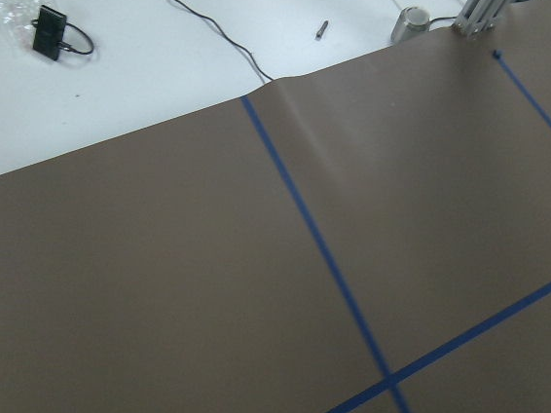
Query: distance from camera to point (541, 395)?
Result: 493 millimeters
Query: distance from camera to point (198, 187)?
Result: 552 millimeters
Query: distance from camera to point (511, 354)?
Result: 509 millimeters
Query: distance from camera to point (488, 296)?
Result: 535 millimeters
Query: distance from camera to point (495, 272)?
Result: 549 millimeters
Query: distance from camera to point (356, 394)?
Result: 473 millimeters
